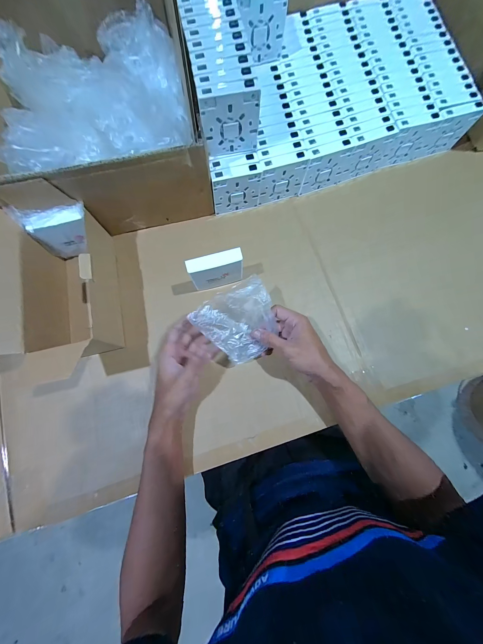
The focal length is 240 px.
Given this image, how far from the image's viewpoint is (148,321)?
42.1cm

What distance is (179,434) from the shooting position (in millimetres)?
353

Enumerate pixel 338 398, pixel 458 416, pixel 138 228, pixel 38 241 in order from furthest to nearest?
pixel 458 416 → pixel 138 228 → pixel 38 241 → pixel 338 398

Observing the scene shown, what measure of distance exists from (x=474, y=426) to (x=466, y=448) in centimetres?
11.5

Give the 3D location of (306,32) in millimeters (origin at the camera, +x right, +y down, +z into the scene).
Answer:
(124, -555, 455)

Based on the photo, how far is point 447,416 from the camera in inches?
45.76

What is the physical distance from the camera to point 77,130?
375mm

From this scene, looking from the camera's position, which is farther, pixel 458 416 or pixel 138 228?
pixel 458 416

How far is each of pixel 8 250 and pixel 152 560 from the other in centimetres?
45.3

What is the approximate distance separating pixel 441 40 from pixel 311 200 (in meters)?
0.381

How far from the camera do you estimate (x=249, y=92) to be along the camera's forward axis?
321 mm

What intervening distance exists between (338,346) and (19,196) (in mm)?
540

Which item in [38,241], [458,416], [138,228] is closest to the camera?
[38,241]

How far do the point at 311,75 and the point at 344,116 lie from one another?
0.350 feet

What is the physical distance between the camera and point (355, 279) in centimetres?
45.4

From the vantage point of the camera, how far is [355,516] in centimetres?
29.0

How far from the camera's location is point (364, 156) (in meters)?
0.447

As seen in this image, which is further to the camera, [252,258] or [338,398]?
[252,258]

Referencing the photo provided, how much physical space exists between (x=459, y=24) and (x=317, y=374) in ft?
2.513

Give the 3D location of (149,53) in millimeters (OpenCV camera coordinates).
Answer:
(-160, -469, 416)

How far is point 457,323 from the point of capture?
1.427ft

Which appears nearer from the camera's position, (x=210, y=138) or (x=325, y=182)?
(x=210, y=138)

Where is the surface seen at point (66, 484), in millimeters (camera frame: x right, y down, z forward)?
(-266, 247, 362)
